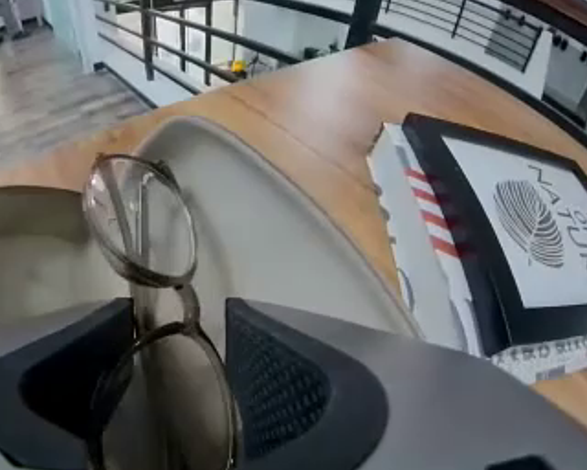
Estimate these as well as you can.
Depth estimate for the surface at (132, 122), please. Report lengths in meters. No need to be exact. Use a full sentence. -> In this image, the depth of the surface at (132, 122) is roughly 0.20 m.
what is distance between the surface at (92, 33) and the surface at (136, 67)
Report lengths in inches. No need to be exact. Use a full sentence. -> The estimated distance from the surface at (136, 67) to the surface at (92, 33) is 24 in.
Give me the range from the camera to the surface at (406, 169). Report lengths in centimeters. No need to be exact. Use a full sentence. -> The surface at (406, 169) appears at a camera distance of 18 cm.
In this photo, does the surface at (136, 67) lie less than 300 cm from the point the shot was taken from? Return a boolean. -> true
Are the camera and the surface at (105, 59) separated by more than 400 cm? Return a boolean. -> false
